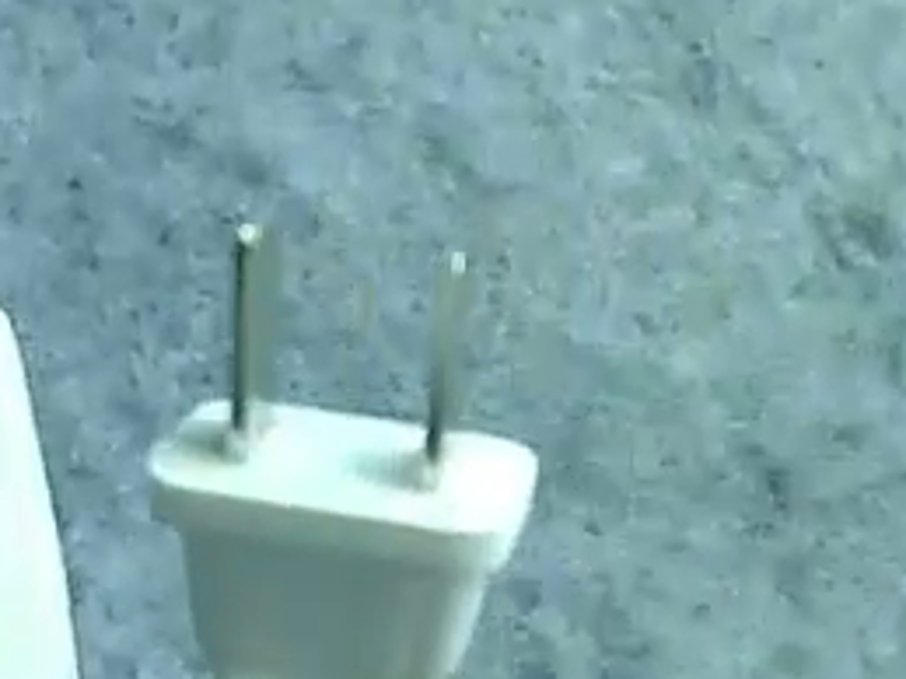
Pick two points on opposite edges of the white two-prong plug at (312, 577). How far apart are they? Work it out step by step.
Real size ≈ 2.1 cm
Edges: (170, 524), (471, 638)
Size in pixels = √((471 − 170)² + (638 − 524)²) = 322 px
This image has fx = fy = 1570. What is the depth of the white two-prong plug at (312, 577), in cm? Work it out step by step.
Distance from the camera = focal length × real size / size in pixels = 1570 × 2.1 / 322 = 10.2 cm
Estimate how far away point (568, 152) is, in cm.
22.3
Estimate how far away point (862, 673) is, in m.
0.204
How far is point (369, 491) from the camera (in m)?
0.099
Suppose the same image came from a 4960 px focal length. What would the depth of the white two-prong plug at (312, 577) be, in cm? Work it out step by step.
Distance from the camera = focal length × real size / size in pixels = 4960 × 2.1 / 322 = 32.3 cm
